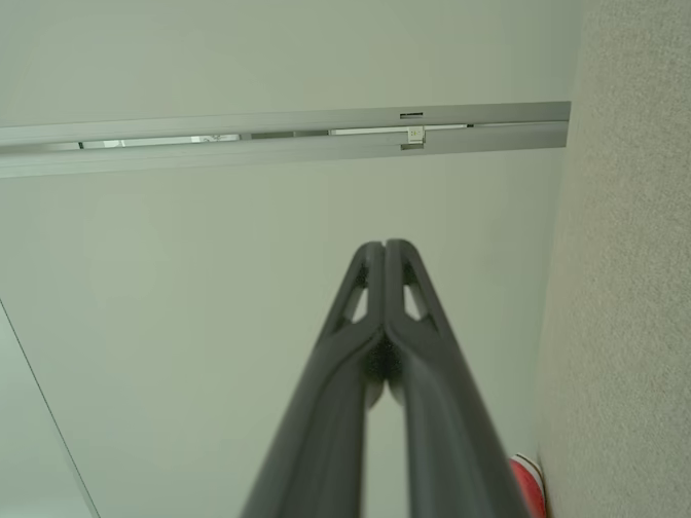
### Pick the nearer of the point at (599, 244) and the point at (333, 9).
The point at (599, 244).

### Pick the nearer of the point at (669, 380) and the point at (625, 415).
The point at (669, 380).

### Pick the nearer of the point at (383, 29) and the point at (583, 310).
The point at (583, 310).

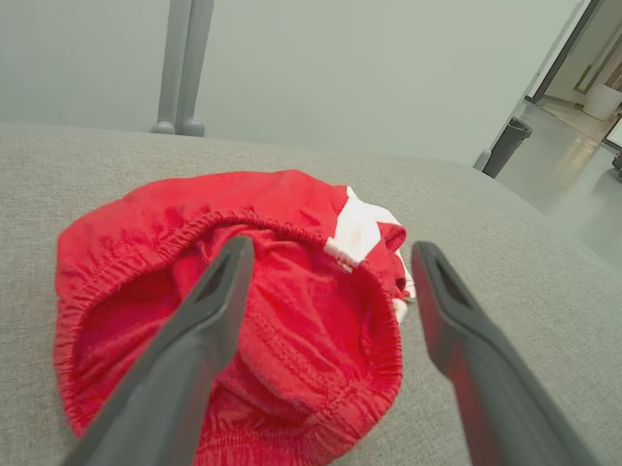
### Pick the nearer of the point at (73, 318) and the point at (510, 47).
The point at (73, 318).

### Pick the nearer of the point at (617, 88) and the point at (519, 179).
The point at (519, 179).

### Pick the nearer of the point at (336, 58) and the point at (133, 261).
The point at (133, 261).

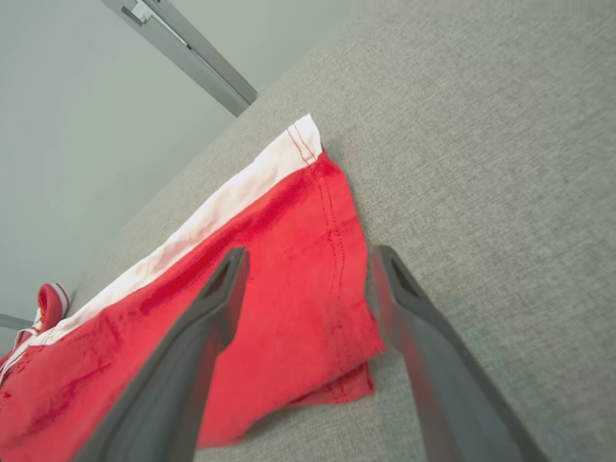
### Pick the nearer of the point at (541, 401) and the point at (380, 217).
The point at (541, 401).

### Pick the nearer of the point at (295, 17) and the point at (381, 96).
The point at (381, 96).

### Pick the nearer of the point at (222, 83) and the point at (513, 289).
The point at (513, 289).

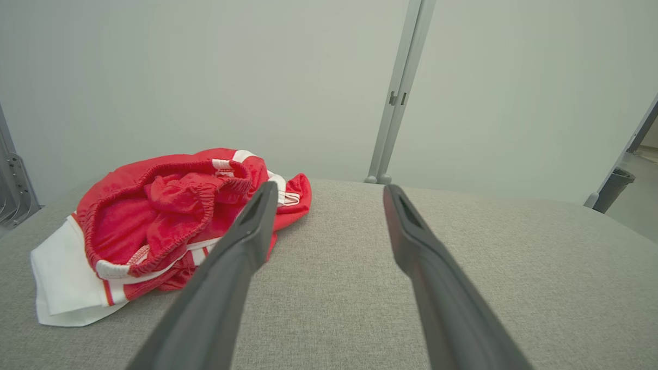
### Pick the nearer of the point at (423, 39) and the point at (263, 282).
The point at (263, 282).

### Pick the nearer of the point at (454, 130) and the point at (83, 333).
The point at (83, 333).

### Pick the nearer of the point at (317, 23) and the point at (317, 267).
The point at (317, 267).

